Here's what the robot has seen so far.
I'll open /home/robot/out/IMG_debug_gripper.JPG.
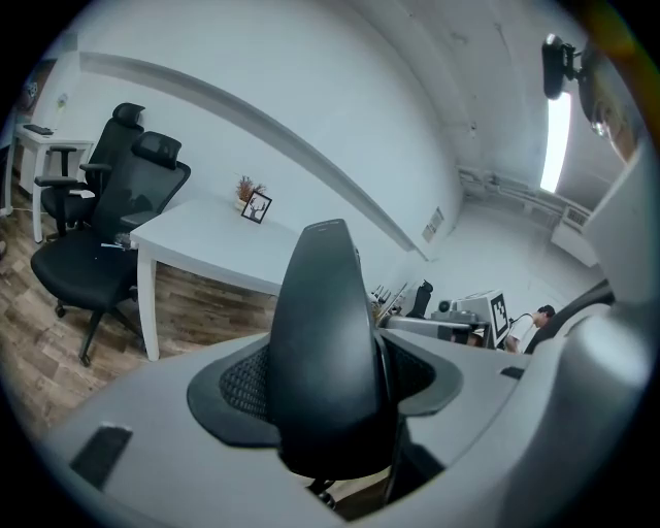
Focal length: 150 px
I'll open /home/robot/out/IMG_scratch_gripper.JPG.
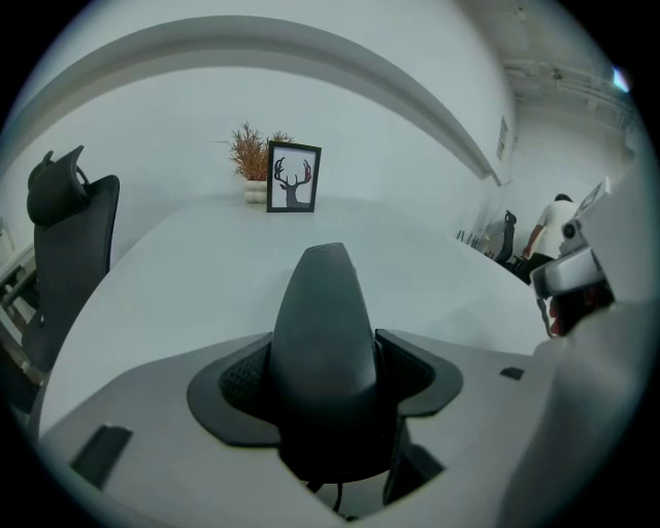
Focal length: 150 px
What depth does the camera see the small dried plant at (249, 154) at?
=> Approximately 0.40 metres.
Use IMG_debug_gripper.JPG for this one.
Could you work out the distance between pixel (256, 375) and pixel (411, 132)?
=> Approximately 2.10 metres.
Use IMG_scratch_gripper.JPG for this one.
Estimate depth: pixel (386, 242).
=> Approximately 0.35 metres.
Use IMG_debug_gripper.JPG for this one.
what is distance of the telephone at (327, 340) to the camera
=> Approximately 0.08 metres.
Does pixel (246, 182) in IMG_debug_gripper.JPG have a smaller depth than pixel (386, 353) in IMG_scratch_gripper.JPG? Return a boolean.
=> False
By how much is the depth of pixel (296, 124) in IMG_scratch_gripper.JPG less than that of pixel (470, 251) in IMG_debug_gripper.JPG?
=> 1.67 metres.
